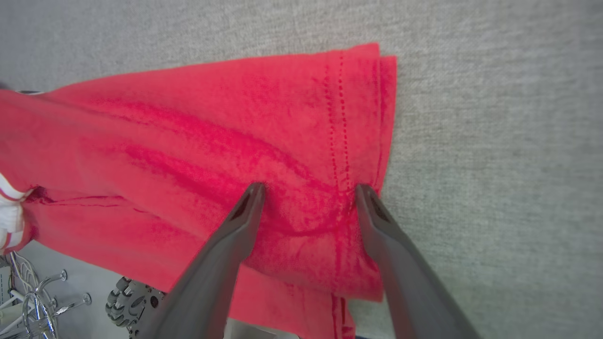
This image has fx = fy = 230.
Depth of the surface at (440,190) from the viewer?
8.6 centimeters

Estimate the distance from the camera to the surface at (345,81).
8.4 centimeters

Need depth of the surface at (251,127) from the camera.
10.3 centimeters

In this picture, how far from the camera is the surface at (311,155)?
9.7 centimeters

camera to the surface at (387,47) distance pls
8.3 centimeters

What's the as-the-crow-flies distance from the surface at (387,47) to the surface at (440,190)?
5.6 centimeters

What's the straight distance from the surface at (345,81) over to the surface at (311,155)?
3.2 centimeters

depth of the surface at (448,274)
9.1 centimeters

